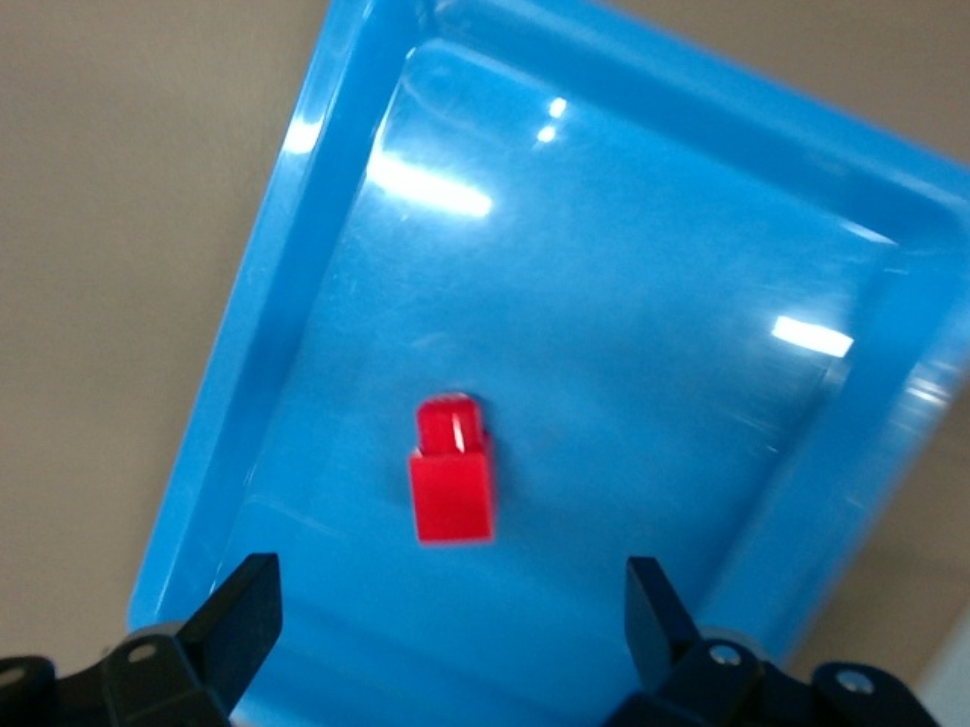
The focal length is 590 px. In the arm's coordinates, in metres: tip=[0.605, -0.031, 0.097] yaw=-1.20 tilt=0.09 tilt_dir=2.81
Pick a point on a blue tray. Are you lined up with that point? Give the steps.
Blue tray: at (688, 279)
Spot straight below the gripper: (473, 502)
Offset right in the picture ≈ 0.088 m
Offset up in the picture ≈ 0.085 m
Picture right, in the arm's axes = (cos(yaw), sin(yaw)) = (cos(-1.20), sin(-1.20)) = (0.362, -0.932)
Picture up, in the arm's axes = (-sin(yaw), cos(yaw)) = (0.932, 0.362)
Move = offset right * picture right + offset up * picture up = 0.088 * (0.362, -0.932) + 0.085 * (0.932, 0.362) = (0.111, -0.051) m
Goal = tip + move = (0.605, -0.031) + (0.111, -0.051) = (0.716, -0.082) m
Distance to move = sqrt(0.111^2 + (-0.051)^2) = 0.122 m
Lined up (within 0.02 m)? 0.122 >= 0.02, so no
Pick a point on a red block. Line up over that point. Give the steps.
Red block: at (452, 458)
Spot straight below the gripper: (473, 502)
Offset right in the picture ≈ -0.008 m
Offset up in the picture ≈ 0.018 m
Picture right, in the arm's axes = (cos(yaw), sin(yaw)) = (cos(-1.20), sin(-1.20)) = (0.362, -0.932)
Picture up, in the arm's axes = (-sin(yaw), cos(yaw)) = (0.932, 0.362)
Move = offset right * picture right + offset up * picture up = -0.008 * (0.362, -0.932) + 0.018 * (0.932, 0.362) = (0.014, 0.014) m
Goal = tip + move = (0.605, -0.031) + (0.014, 0.014) = (0.619, -0.017) m
Distance to move = sqrt(0.014^2 + 0.014^2) = 0.01980 m
Lined up before moving (within 0.02 m)? 0.01980 < 0.02, so yes
